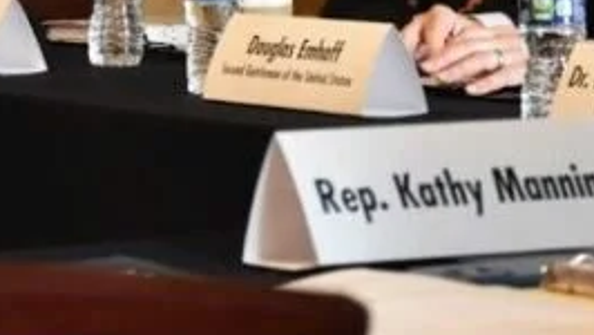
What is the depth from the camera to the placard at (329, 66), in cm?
416.5
